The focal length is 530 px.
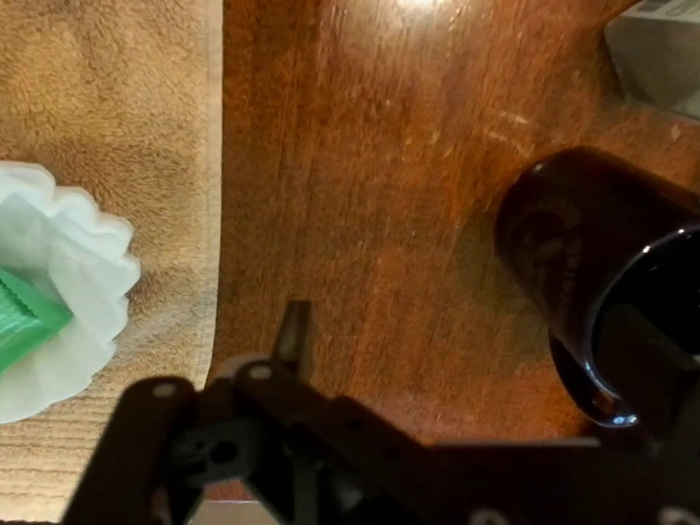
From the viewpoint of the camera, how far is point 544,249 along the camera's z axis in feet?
0.757

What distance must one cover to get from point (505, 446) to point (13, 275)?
22.6 centimetres

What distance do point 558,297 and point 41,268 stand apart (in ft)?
0.753

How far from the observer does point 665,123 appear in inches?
10.51

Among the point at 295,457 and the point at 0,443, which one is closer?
the point at 295,457

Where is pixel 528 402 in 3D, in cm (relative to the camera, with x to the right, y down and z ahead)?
(11.4, 9.0, 34.1)

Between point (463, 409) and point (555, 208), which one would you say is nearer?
point (555, 208)

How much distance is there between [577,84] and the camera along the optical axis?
0.831ft

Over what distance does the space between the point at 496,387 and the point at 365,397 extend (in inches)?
3.23

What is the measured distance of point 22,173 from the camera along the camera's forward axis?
0.184m

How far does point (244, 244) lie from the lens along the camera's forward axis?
269 mm

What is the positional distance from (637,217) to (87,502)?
19.8 centimetres

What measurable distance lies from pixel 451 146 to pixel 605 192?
0.073 meters

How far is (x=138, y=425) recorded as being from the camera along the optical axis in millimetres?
96

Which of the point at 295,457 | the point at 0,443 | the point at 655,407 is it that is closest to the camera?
the point at 295,457

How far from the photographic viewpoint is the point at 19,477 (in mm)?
311

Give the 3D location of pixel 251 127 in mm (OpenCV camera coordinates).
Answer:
(-45, -61, 244)

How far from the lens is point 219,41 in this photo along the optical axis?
0.735ft

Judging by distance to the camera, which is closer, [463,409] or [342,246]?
[342,246]

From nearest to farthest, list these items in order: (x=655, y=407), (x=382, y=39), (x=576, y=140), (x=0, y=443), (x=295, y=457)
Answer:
(x=295, y=457) < (x=655, y=407) < (x=382, y=39) < (x=576, y=140) < (x=0, y=443)

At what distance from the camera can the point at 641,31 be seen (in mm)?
223

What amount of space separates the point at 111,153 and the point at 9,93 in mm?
42

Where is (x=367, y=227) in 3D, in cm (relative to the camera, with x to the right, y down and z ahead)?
(0.9, -1.8, 27.3)
